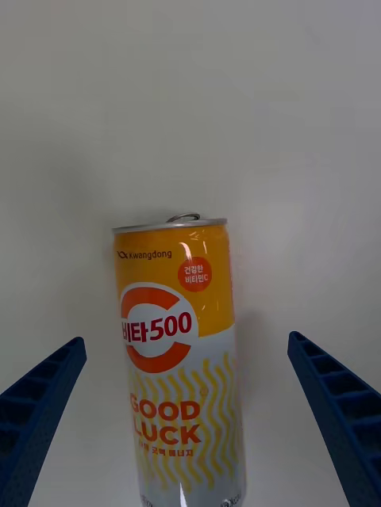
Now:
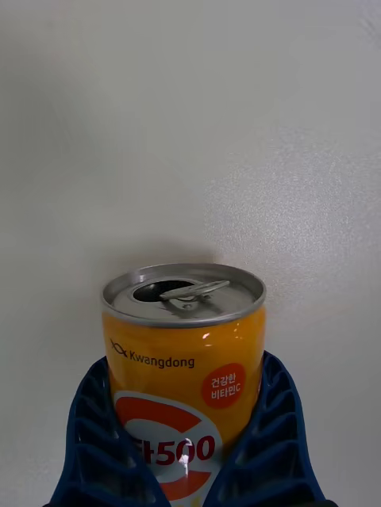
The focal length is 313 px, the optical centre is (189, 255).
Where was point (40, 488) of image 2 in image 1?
[84, 434]
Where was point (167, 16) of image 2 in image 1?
[153, 47]
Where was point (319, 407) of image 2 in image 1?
[313, 339]
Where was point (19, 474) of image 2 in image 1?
[66, 422]
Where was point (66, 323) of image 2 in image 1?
[96, 286]
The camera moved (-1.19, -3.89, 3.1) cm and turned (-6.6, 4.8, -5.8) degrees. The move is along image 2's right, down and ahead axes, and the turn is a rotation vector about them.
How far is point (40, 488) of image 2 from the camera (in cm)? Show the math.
Match in image 1: (84, 434)
Lens distortion: small
Without the rotation = (84, 434) rotated by (6.6, -4.8, 5.8) degrees = (45, 382)
Shift in y = 382 - 488 = -106 px
Pixels from centre = 382 - 255 = 127 px
Depth = (focal length * move down - pixels from centre * move ahead) / shift = (313 * (-3.89) - 127 * 3.1) / (-106) = (-1217.57 - 393.7) / (-106) = -1611.27 / (-106) = 15.2 cm
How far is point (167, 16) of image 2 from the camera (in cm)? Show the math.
Match in image 1: (153, 47)
Lens distortion: small
Without the rotation = (153, 47) rotated by (6.6, -4.8, 5.8) degrees = (147, -17)
Shift in y = -17 - 16 = -33 px
Pixels from centre = -17 - 255 = -272 px
Depth = (focal length * move down - pixels from centre * move ahead) / shift = (313 * (-3.89) - (-272) * 3.1) / (-33) = (-1217.57 - (-843.2)) / (-33) = -374.37 / (-33) = 11.3 cm
